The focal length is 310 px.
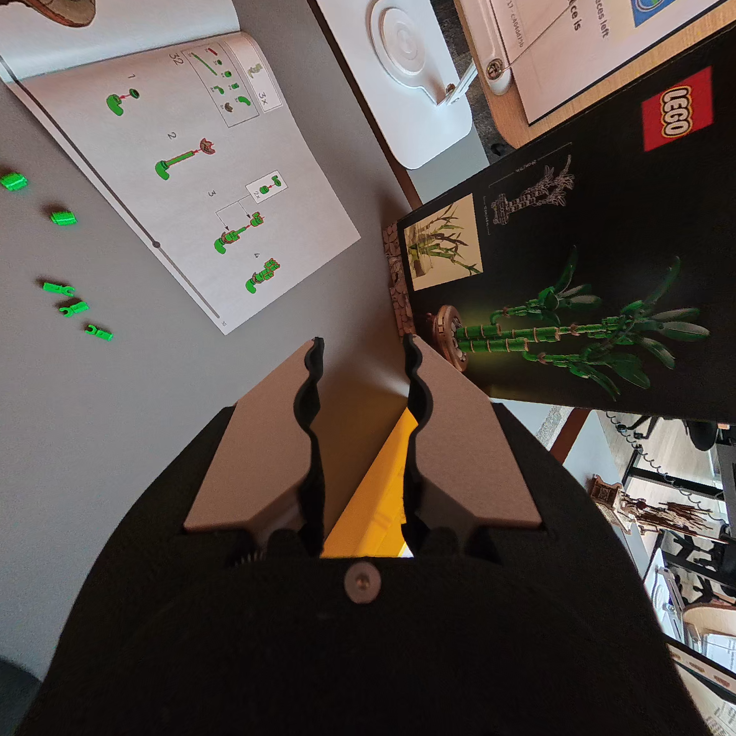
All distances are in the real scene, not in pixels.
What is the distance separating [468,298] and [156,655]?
28.6cm

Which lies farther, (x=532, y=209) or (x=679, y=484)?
(x=679, y=484)

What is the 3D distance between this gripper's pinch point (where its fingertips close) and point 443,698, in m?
0.127

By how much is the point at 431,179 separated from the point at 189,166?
0.272 meters

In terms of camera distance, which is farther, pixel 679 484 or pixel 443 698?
pixel 679 484

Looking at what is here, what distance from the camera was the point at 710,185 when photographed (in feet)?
0.503

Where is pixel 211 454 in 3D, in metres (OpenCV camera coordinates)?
(-0.040, 0.022, 0.078)

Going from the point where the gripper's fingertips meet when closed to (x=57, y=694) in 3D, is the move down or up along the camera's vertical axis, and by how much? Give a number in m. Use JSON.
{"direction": "down", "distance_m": 0.058}

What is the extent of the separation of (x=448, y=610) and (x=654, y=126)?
0.799 feet

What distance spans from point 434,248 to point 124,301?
0.852 feet

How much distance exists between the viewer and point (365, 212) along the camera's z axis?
336mm

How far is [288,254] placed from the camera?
11.48 inches

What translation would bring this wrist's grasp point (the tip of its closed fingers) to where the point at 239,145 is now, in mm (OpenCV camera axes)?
(-108, -177, 111)

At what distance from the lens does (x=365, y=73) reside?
1.070 feet

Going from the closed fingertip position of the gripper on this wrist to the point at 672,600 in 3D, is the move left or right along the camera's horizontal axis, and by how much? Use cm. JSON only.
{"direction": "right", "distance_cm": 86.0}

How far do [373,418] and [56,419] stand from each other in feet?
0.853

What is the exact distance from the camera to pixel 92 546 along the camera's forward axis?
0.220 metres

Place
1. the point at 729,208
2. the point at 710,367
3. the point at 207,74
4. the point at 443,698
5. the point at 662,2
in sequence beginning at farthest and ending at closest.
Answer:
the point at 207,74 → the point at 662,2 → the point at 710,367 → the point at 729,208 → the point at 443,698

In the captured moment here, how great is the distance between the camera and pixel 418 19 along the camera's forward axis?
14.16 inches

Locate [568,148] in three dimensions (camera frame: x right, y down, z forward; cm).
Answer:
(12.6, -13.7, 19.4)

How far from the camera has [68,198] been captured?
208 mm

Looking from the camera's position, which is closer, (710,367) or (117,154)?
(710,367)

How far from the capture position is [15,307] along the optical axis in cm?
19.6

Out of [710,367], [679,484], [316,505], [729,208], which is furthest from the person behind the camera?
[679,484]

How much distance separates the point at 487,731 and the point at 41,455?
0.286 metres

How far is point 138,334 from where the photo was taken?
0.759 feet

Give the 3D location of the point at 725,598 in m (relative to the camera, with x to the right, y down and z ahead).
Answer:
(3.926, 2.539, 3.395)
